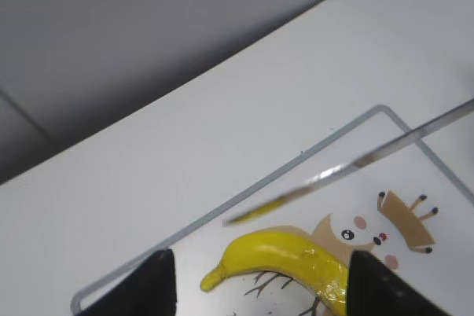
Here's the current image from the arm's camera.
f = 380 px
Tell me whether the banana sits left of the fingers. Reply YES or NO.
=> NO.
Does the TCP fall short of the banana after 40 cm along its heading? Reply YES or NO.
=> NO.
